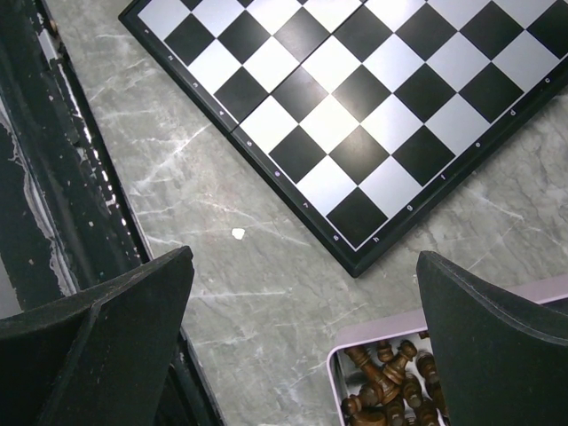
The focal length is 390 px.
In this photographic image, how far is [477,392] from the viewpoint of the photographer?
88mm

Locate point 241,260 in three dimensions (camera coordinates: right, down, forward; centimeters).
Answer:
(-3.2, 3.7, 30.3)

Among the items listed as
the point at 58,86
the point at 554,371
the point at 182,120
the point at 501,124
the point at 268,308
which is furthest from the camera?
the point at 58,86

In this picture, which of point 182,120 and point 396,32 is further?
point 182,120

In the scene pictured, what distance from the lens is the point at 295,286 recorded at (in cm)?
29.2

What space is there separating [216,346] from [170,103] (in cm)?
19.9

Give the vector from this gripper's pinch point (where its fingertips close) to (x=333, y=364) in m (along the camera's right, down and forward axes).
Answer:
(0.025, 0.081, 0.101)

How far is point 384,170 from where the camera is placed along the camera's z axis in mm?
266

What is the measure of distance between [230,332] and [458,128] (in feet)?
0.741

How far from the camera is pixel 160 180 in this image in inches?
12.74

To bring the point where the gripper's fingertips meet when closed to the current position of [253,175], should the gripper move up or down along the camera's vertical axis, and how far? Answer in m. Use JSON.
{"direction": "up", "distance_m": 0.048}

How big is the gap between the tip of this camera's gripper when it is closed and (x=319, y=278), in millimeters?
144

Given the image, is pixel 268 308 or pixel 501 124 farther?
pixel 268 308

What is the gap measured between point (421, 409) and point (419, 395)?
0.011m

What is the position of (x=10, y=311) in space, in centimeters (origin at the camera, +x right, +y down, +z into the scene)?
(-23.0, 8.3, 34.4)

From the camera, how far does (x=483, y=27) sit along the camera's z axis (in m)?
0.256

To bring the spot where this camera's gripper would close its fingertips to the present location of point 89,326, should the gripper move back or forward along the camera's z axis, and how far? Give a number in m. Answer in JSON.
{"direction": "back", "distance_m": 0.063}

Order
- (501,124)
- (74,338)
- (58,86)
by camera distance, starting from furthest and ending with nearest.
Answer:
(58,86) > (501,124) > (74,338)

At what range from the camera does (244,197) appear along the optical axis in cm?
30.6

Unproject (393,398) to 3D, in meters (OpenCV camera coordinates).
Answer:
(0.074, 0.124, 0.252)

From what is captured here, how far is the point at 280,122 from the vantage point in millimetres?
285

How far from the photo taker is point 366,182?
0.880 ft

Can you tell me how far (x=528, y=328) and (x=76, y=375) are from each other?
0.091m

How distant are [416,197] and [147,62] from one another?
24.7 cm

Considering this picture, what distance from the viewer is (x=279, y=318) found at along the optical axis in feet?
0.965

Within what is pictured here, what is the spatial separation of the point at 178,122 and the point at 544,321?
0.987ft

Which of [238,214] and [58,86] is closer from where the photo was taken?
[238,214]
